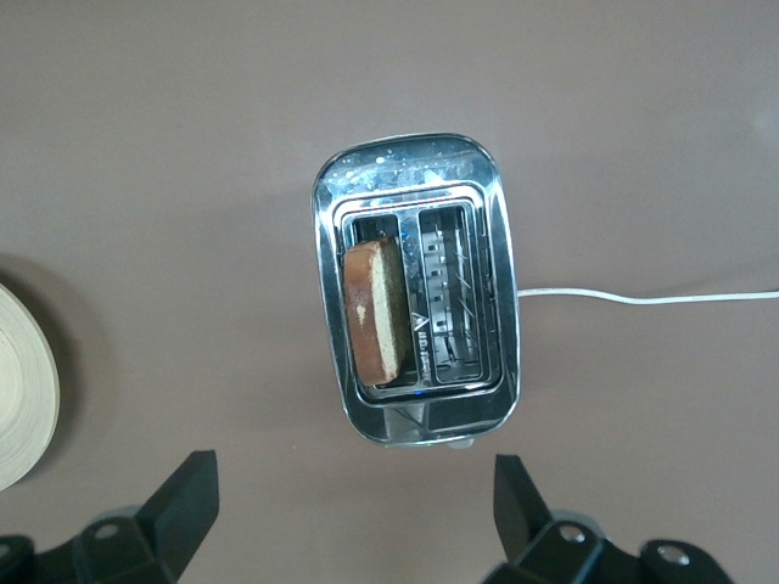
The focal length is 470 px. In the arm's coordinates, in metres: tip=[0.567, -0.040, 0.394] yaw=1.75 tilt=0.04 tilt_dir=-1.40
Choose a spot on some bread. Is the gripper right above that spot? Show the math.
Bread: pixel (374, 285)
Where the gripper would land: (385, 349)
Offset right in the picture ≈ -0.007 m
Offset up in the picture ≈ 0.046 m
Picture right, in the arm's axes = (cos(yaw), sin(yaw)) = (cos(1.75), sin(1.75)) = (-0.178, 0.984)
Picture up, in the arm's axes = (-sin(yaw), cos(yaw)) = (-0.984, -0.178)
Move = offset right × picture right + offset up × picture up = -0.007 × (-0.178, 0.984) + 0.046 × (-0.984, -0.178) = (-0.044, -0.015) m
New position = tip + move = (0.567, -0.040) + (-0.044, -0.015) = (0.523, -0.055) m
Length of the move = √((-0.044)² + (-0.015)²) = 0.046 m
Lined up (within 0.02 m)? 0.046 ≥ 0.02, so no
